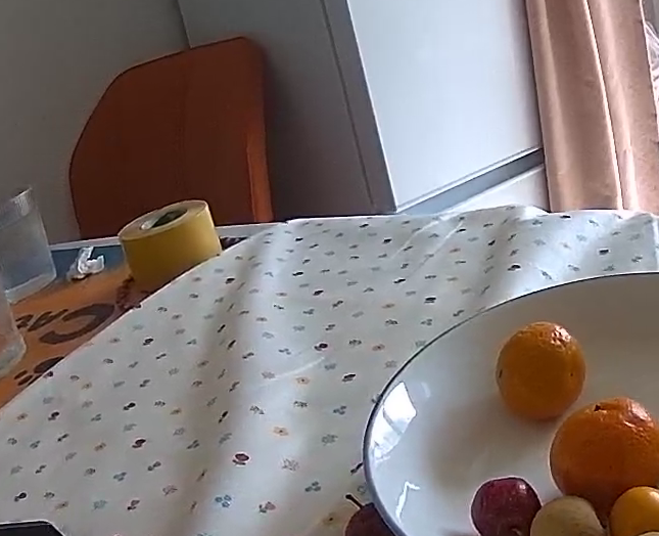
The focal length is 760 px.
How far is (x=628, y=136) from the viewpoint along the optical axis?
4.179 feet

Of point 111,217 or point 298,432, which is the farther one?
point 111,217

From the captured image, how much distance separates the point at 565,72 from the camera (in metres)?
1.213

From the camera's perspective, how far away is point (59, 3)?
1313 millimetres

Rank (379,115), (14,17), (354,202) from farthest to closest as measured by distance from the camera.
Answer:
1. (14,17)
2. (354,202)
3. (379,115)

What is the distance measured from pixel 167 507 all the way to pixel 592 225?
1.101ft

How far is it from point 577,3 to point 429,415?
1052mm

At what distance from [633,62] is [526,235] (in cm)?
91.5

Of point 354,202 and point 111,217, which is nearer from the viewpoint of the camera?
point 354,202

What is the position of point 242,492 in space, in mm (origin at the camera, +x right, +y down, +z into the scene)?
(-39, 95, 318)

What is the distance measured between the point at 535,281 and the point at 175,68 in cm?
103.2

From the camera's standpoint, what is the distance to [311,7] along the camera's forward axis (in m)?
1.079

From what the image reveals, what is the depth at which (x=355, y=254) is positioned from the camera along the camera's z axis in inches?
22.37

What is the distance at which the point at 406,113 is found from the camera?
110.3 cm

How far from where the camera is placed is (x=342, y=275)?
1.767 ft

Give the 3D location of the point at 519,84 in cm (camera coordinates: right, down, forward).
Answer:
(30.5, -31.1, 121.7)

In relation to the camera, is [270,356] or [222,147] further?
[222,147]

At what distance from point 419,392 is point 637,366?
0.100m

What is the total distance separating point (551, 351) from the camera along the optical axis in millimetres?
300

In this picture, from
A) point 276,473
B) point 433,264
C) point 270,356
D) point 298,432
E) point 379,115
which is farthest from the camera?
point 379,115

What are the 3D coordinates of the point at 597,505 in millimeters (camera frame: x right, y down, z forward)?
(91, 80, 240)

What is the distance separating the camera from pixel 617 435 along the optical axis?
24.1 cm

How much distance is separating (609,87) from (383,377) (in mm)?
1017
